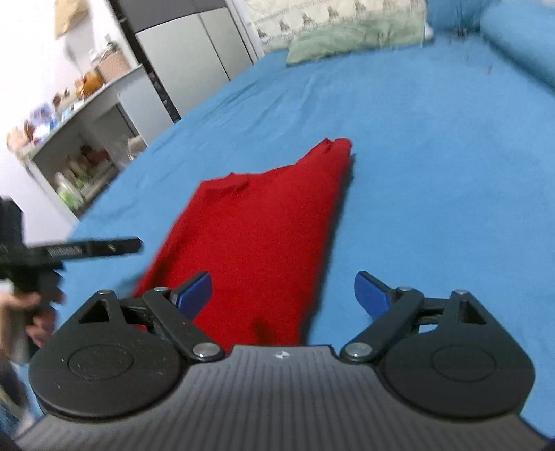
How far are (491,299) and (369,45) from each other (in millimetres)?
1018

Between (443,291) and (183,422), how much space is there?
0.738 ft

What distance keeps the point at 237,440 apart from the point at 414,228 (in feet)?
0.872

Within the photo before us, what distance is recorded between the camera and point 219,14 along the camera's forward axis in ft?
3.860

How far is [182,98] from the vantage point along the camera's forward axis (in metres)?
1.061

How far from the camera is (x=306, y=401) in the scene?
4.3 cm

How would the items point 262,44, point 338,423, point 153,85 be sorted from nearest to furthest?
point 338,423
point 153,85
point 262,44

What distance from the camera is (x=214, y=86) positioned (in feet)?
4.097

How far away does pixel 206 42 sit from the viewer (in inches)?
44.86

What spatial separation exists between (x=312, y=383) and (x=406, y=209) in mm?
269

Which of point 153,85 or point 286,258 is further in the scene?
point 153,85

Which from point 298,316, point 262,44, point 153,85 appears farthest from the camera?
point 262,44

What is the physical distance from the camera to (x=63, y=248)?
193mm

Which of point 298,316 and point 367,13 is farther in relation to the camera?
point 367,13

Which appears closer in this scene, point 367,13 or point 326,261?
point 326,261

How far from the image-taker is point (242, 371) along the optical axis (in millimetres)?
52

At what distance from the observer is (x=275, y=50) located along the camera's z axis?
4.216ft

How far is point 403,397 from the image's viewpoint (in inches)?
1.61

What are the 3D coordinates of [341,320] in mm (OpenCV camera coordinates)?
(52, 85, 207)

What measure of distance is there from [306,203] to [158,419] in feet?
0.816

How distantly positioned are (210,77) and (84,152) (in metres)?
0.795

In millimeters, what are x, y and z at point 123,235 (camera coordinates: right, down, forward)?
(-320, 26, 449)

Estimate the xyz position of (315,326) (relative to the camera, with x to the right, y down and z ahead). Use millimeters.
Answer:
(29, 91, 210)
